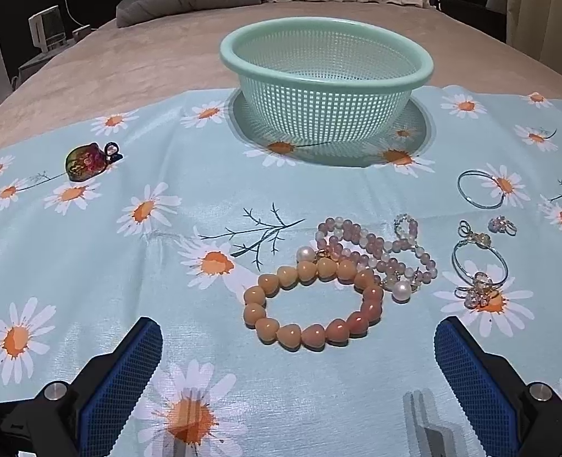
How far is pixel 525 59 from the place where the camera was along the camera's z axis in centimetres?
62.8

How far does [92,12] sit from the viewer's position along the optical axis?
1.30 metres

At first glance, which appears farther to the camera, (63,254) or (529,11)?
(529,11)

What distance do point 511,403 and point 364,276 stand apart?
138 millimetres

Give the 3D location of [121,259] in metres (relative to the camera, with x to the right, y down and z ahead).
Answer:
(-0.107, 0.020, 0.209)

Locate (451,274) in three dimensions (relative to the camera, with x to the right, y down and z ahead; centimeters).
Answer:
(10.9, 3.0, 19.7)

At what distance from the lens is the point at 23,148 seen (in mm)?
349

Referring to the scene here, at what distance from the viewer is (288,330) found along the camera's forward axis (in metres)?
0.17

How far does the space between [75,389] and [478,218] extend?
0.27 m

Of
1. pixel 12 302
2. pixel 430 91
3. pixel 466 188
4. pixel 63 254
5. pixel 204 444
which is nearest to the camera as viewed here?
pixel 204 444

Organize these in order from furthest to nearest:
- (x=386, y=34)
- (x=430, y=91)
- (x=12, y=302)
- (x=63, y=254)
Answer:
(x=430, y=91)
(x=386, y=34)
(x=63, y=254)
(x=12, y=302)

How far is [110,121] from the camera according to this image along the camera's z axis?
1.183 ft

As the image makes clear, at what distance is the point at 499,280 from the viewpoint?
7.44 inches

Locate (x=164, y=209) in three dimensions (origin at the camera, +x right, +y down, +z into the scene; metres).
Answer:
(-0.086, -0.014, 0.239)

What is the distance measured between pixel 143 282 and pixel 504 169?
0.32 meters

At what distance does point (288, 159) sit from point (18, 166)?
0.33 meters

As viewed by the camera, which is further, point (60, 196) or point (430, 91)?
point (430, 91)

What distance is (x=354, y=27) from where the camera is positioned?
1.150 ft

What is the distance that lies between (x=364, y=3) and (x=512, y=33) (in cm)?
79.2

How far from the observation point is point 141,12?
1.04 metres

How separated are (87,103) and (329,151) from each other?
397 millimetres

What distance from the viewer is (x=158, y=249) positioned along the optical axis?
0.704ft

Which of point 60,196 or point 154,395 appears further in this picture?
point 60,196
